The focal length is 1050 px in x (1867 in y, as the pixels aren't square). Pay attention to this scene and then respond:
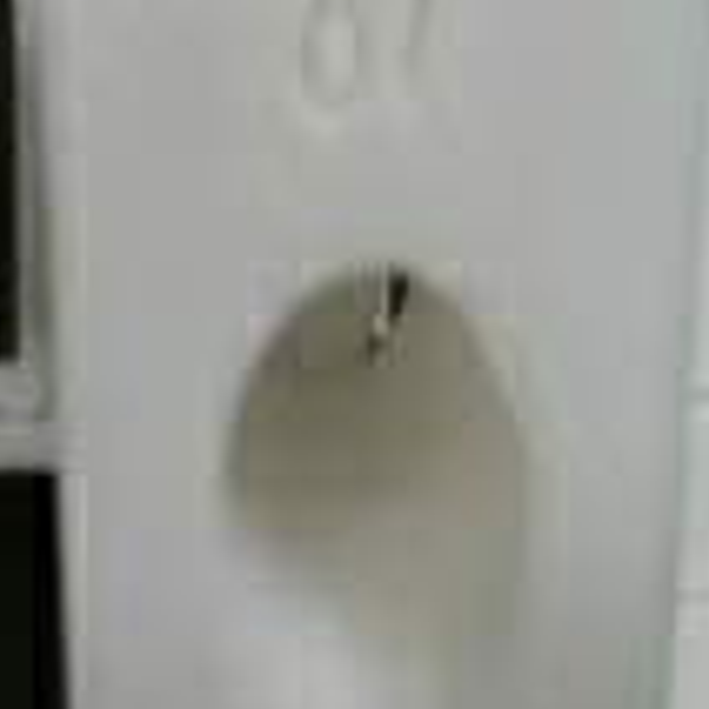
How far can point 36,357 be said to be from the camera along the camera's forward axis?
0.094m

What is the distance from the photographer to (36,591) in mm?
199

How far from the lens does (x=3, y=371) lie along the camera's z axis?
0.307 feet

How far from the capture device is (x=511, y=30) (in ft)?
0.181

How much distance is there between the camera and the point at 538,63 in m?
0.056

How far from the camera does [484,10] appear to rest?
2.15 inches
